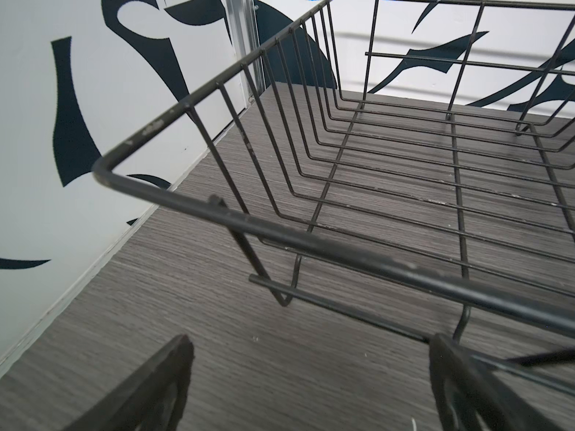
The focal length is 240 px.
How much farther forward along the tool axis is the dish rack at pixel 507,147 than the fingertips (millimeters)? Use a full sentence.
Looking down the gripper's axis, the fingertips are behind the dish rack at pixel 507,147 by 228 millimeters.
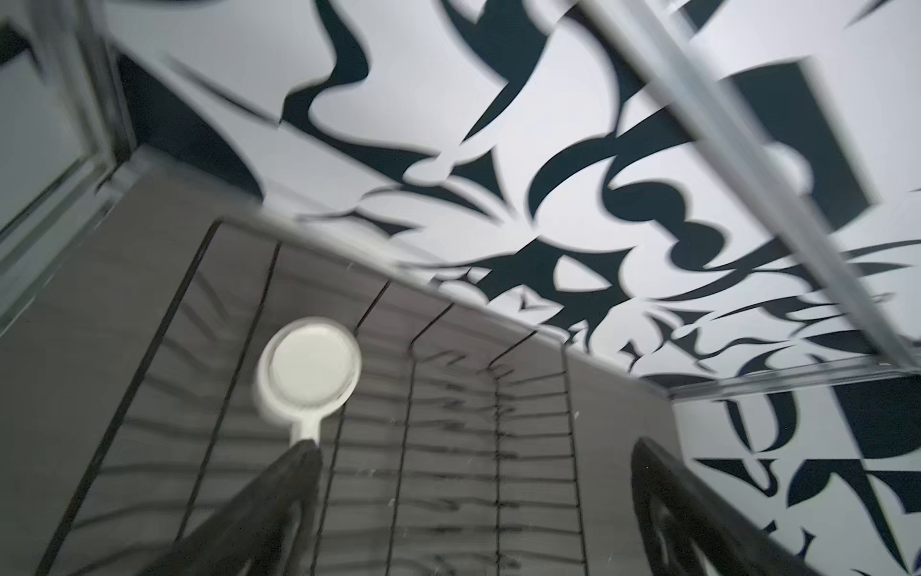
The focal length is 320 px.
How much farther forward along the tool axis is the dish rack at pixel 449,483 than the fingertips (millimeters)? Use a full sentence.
Looking down the gripper's axis, the fingertips are behind the dish rack at pixel 449,483 by 198 millimeters.
